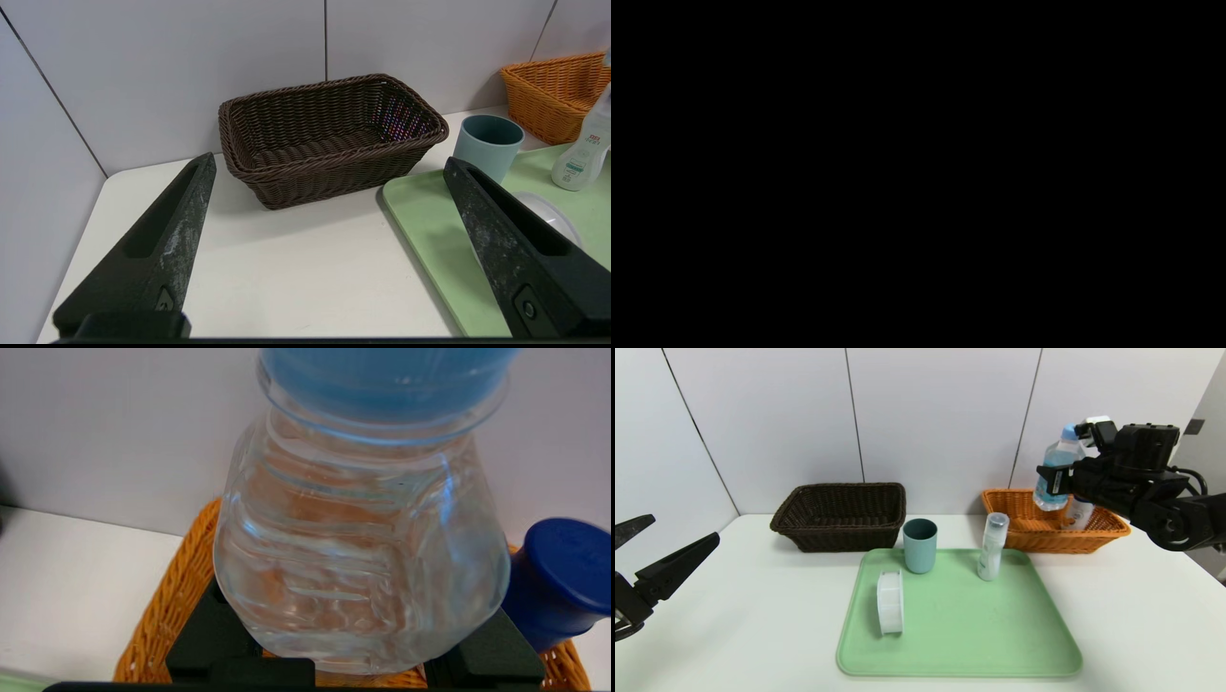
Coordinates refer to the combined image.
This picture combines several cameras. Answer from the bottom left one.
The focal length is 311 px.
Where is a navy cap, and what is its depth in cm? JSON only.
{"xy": [563, 577], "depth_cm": 13.1}
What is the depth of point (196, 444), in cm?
25.1
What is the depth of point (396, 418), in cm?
20.7
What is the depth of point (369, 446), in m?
0.220
